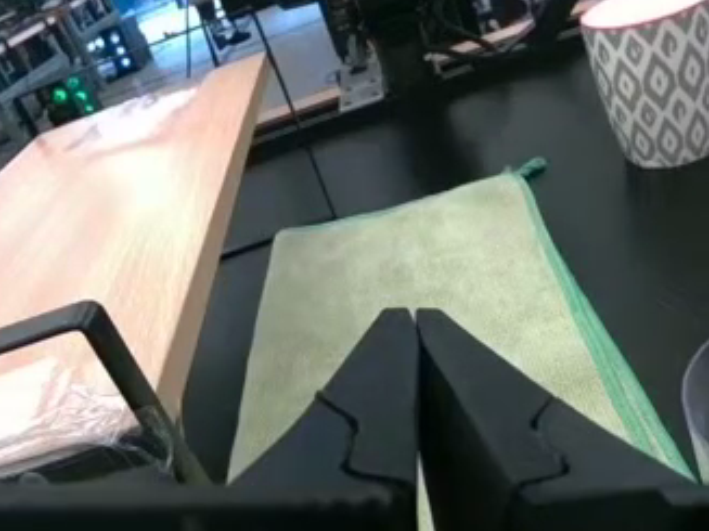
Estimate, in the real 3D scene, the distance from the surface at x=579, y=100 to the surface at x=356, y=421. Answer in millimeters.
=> 583 mm
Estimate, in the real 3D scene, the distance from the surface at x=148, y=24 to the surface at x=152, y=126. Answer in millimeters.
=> 4060 mm
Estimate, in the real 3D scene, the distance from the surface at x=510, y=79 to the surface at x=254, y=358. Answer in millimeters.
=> 415 mm
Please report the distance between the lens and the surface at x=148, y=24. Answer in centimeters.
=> 408.8 cm
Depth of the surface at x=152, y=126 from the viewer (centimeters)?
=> 42.2 cm
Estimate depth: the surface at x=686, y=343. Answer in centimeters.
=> 33.1 cm
